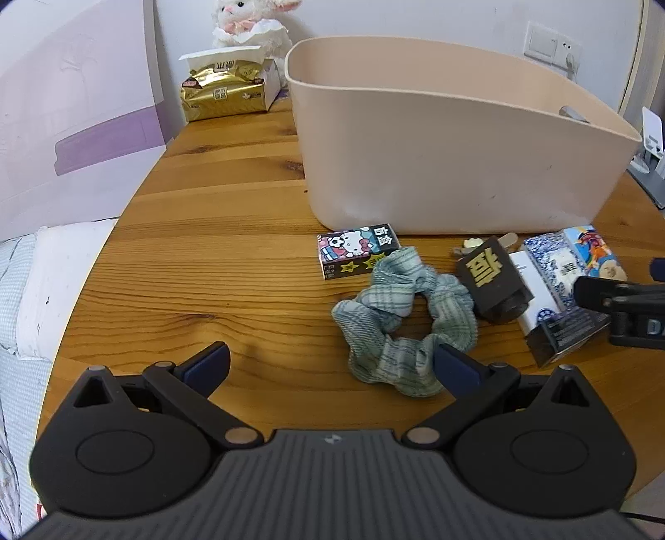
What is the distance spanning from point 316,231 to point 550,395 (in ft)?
0.66

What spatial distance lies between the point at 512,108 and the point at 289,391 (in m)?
0.20

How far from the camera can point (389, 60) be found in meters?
0.27

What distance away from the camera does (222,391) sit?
164mm

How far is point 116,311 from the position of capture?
0.652 feet

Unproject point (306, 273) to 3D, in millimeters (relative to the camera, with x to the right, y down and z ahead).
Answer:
(-19, 2, 216)

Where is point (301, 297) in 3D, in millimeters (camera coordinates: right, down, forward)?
(-22, 17, 203)

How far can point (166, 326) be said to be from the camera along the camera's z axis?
0.19 m

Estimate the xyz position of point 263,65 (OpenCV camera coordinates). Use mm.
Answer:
(-105, -304, 379)

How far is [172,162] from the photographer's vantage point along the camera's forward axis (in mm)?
328

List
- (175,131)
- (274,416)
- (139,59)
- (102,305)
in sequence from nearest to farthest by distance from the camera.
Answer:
1. (274,416)
2. (102,305)
3. (139,59)
4. (175,131)

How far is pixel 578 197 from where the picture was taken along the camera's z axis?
183 mm

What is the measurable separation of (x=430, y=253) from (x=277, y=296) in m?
0.12

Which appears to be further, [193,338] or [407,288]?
[193,338]

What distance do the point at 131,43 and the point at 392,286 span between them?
0.66 meters

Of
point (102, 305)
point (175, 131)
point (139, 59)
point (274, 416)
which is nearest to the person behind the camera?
point (274, 416)

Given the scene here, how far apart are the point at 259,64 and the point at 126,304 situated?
37.5 cm

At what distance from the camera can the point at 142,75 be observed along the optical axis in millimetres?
431

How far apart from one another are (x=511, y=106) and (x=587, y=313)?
0.14 m

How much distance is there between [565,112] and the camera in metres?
0.24

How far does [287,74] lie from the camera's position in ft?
0.50

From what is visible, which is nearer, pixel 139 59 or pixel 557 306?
pixel 557 306
